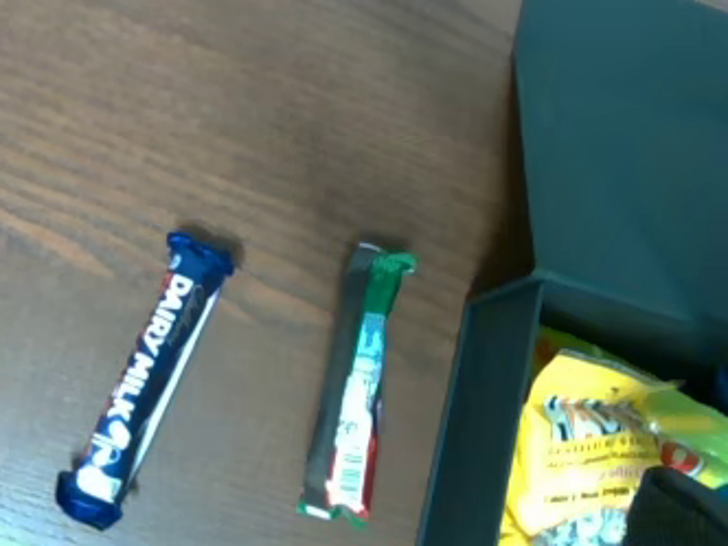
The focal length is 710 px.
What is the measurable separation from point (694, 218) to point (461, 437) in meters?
0.169

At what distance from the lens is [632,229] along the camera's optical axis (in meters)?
0.368

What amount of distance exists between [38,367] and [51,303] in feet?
0.106

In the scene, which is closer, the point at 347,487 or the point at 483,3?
the point at 347,487

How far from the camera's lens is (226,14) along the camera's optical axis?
400 mm

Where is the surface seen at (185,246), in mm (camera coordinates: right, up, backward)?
(-91, 13, -353)

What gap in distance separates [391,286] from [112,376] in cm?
14.7

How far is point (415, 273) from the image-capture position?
40.1cm

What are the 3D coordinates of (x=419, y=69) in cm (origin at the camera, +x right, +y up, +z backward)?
(3.2, 12.1, -42.5)

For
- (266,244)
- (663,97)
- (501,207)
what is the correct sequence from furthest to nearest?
(663,97) → (501,207) → (266,244)

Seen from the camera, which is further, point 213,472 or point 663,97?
point 663,97

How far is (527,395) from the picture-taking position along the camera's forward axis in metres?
0.319

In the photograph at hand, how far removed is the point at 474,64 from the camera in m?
0.435

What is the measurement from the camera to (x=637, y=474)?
34.3 centimetres

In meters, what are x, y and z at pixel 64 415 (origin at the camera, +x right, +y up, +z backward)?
(-0.148, -0.070, -0.340)

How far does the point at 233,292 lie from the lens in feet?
1.222

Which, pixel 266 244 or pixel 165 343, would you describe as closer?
pixel 165 343

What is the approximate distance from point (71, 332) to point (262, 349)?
97 mm

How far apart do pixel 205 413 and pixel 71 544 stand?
0.287 feet

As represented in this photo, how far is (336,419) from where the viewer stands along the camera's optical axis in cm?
34.9

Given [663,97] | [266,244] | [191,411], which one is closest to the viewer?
[191,411]

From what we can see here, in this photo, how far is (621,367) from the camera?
34.8 centimetres

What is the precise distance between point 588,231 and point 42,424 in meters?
0.282
